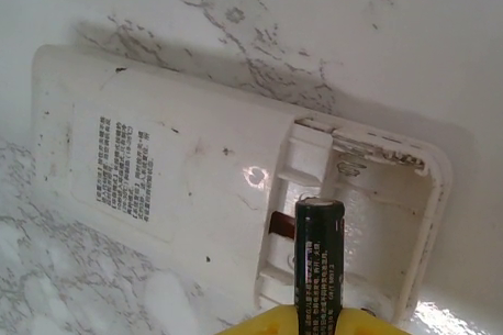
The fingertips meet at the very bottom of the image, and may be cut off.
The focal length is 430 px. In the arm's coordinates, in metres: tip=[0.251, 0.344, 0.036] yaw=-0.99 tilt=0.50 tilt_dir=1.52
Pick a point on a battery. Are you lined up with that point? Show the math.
Battery: pixel (317, 215)
Where the gripper would land: (344, 299)
Gap right in the image: about 0.002 m
Gap up in the image: about 0.026 m
Image right, in the arm's axes = (cos(yaw), sin(yaw)) = (cos(-0.99), sin(-0.99)) = (0.549, -0.836)
Image up, in the arm's axes = (-sin(yaw), cos(yaw)) = (0.836, 0.549)
Move = gap right * image right + gap up * image up = 0.002 * (0.549, -0.836) + 0.026 * (0.836, 0.549) = (0.023, 0.013) m
Goal = tip + move = (0.251, 0.344) + (0.023, 0.013) = (0.274, 0.357) m
Distance to move = sqrt(0.023^2 + 0.013^2) = 0.026 m
Lined up (within 0.02 m)? 0.026 >= 0.02, so no
